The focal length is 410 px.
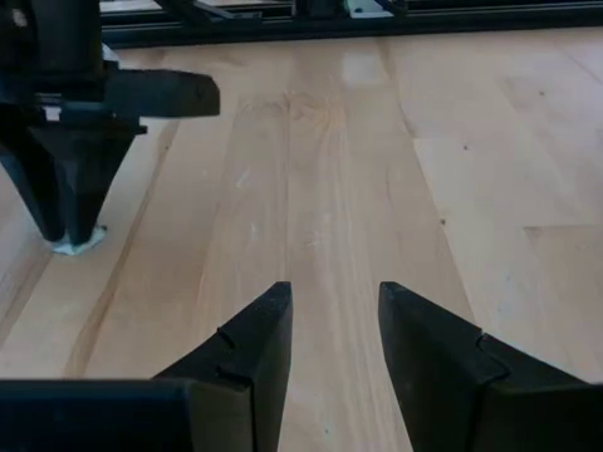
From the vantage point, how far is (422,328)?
0.252 ft

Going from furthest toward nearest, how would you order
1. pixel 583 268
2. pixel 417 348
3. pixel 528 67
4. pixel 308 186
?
1. pixel 528 67
2. pixel 308 186
3. pixel 583 268
4. pixel 417 348

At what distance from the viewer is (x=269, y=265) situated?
229 millimetres

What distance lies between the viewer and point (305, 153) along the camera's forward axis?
0.999 ft

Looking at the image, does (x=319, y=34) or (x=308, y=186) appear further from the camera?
(x=319, y=34)

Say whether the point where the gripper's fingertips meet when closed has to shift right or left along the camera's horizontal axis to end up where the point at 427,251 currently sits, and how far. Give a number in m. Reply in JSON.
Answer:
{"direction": "right", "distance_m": 0.063}

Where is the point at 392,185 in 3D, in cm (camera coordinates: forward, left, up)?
(27.5, -6.1, 2.7)

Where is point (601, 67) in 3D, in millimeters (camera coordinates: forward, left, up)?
(385, -284, 150)

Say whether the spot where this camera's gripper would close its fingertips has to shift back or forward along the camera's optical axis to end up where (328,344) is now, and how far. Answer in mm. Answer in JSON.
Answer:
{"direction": "forward", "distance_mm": 84}

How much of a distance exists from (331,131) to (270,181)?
0.077m

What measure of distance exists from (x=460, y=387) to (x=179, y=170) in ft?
0.879

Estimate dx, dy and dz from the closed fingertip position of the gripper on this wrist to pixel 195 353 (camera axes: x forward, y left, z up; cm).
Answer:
(-4.4, 2.6, -0.2)

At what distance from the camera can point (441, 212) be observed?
0.833 feet

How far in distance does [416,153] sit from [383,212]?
2.76 inches

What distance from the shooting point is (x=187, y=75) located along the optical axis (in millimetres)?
186

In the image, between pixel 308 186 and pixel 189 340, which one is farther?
pixel 308 186

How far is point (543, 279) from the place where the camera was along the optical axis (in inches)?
8.48

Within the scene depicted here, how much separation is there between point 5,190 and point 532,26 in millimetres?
539

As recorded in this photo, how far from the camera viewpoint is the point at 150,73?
177 millimetres

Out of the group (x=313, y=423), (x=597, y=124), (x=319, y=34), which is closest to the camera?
(x=313, y=423)

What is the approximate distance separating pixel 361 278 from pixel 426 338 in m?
0.146

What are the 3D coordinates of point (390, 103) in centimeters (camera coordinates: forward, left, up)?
(35.3, -7.7, 10.6)

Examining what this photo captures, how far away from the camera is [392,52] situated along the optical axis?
0.430m

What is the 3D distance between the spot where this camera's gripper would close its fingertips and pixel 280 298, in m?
0.022

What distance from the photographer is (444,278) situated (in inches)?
8.61

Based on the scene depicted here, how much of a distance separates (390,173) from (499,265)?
0.096 m

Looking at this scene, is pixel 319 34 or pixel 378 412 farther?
pixel 319 34
